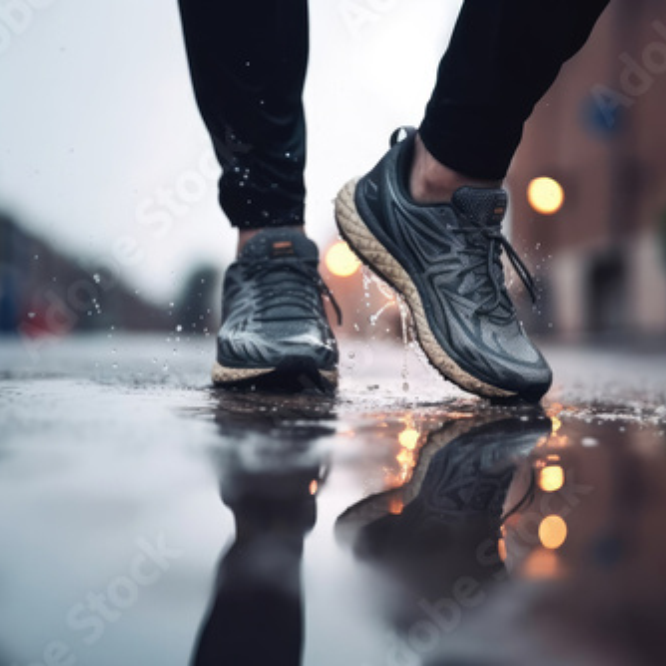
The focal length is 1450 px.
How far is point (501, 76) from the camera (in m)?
1.13
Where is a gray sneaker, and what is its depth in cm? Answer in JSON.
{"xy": [447, 276], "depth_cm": 124.0}
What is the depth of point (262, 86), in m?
1.32
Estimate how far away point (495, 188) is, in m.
1.23
